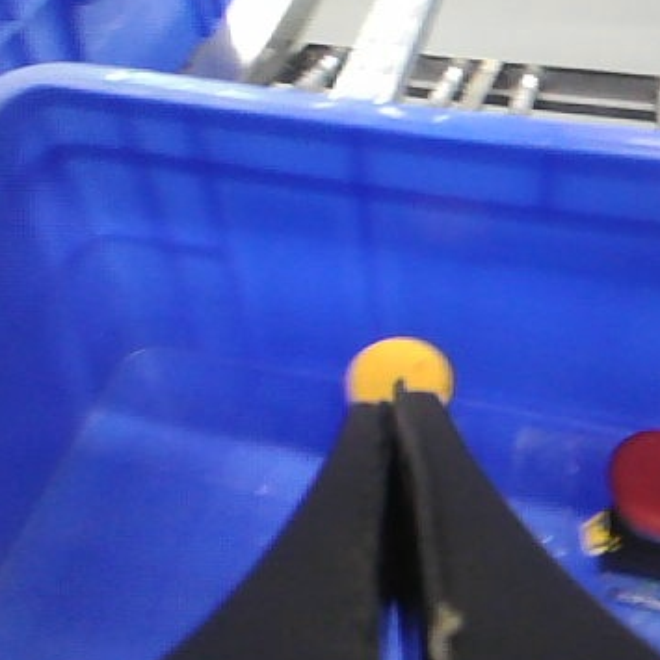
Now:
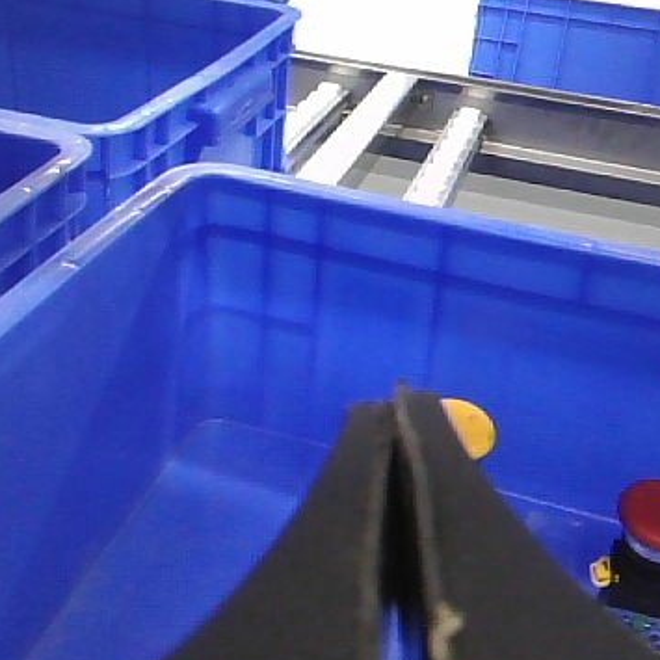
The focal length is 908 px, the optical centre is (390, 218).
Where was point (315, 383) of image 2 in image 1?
[244, 309]
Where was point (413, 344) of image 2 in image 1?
[347, 264]
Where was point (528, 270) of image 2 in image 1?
[472, 173]
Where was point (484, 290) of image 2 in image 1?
[419, 201]
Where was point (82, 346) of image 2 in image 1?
out of view
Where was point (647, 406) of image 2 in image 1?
[649, 317]
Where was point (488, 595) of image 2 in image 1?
on the gripper
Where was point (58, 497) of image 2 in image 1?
out of view
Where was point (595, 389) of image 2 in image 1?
[581, 302]
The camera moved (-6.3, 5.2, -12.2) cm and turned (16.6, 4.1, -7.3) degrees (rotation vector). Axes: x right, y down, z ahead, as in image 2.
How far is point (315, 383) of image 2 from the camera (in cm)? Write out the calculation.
Match in image 1: (244, 309)
Lens distortion: small
Corrected for the turn = (244, 309) rotated by (-16.6, -4.1, 7.3) degrees = (134, 568)
Shift in y = 568 - 383 = 185 px
Pixels from centre = 568 - 218 = 350 px
Depth = (focal length · move down - pixels from centre · move ahead) / shift = (908 · 5.2 - 350 · (-12.2)) / 185 = (4721.6 - (-4270)) / 185 = 8991.6 / 185 = 48.6 cm
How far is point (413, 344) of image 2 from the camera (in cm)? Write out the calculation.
Match in image 1: (347, 264)
Lens distortion: small
Corrected for the turn = (347, 264) rotated by (-16.6, -4.1, 7.3) degrees = (253, 529)
Shift in y = 529 - 344 = 185 px
Pixels from centre = 529 - 218 = 311 px
Depth = (focal length · move down - pixels from centre · move ahead) / shift = (908 · 5.2 - 311 · (-12.2)) / 185 = (4721.6 - (-3794.2)) / 185 = 8515.8 / 185 = 46.0 cm
